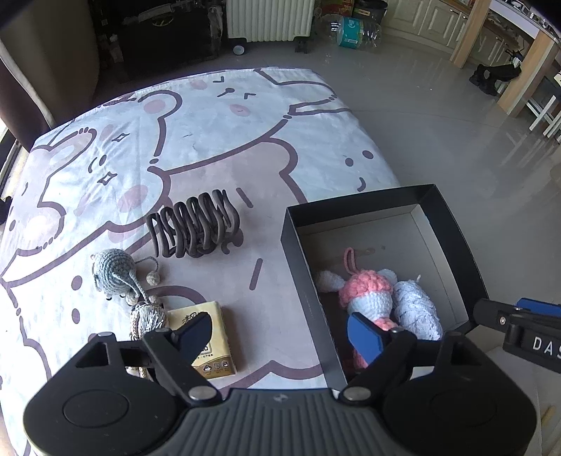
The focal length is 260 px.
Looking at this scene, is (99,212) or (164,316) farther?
(99,212)

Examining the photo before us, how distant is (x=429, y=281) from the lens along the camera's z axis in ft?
0.943

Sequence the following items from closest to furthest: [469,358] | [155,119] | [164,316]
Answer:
[469,358] < [164,316] < [155,119]

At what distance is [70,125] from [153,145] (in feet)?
0.776

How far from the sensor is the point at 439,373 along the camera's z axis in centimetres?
6.3

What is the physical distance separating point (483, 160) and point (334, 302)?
839 mm

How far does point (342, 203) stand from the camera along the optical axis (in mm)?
252

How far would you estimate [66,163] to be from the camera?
0.316 m

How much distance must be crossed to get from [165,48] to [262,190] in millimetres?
704

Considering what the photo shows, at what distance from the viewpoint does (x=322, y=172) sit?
0.330 m

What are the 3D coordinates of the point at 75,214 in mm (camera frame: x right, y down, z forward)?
(-277, -67, 284)

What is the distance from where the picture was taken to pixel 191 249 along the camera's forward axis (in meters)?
0.247

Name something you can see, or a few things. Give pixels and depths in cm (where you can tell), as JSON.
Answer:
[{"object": "tissue pack", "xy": [220, 345], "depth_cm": 22.8}, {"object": "rope", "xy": [146, 317]}, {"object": "cloth", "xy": [210, 140], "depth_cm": 34.2}, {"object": "grey mouse", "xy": [114, 274], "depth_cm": 22.2}]

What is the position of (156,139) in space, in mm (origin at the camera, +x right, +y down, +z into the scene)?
(-184, -188, 345)

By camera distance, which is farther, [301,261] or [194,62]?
[194,62]

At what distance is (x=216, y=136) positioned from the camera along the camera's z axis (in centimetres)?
34.5

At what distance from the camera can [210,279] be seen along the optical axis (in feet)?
0.903

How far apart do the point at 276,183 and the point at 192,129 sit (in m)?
0.167
